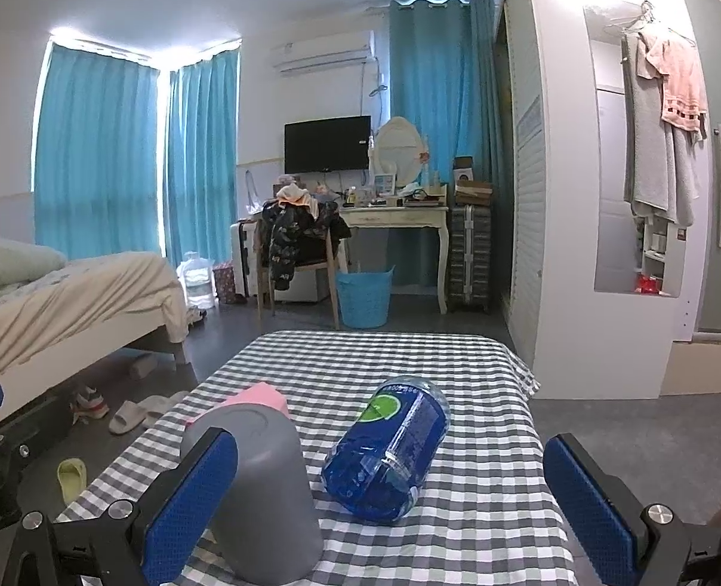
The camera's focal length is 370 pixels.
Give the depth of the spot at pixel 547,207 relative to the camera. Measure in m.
1.109 m
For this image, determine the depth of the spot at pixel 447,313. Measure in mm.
2396 mm
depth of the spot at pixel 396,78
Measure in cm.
257.0 cm
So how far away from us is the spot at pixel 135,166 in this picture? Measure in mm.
3027 mm
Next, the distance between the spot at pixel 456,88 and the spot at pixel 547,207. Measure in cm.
186.5 cm
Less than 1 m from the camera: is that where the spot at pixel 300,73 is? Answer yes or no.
no
